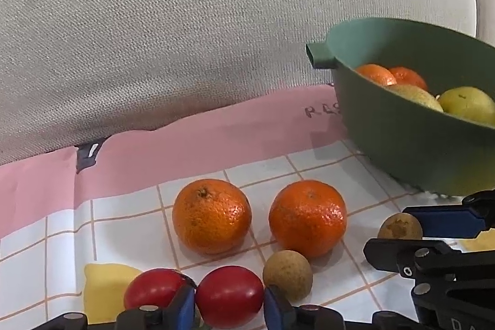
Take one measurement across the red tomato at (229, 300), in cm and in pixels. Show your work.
Real span ≈ 2.8 cm
Edges: (229, 266), (229, 328)
Span in pixels = 328 - 266 = 62 px
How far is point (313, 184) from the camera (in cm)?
19.4
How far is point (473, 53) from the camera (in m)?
0.257
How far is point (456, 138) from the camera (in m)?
0.164
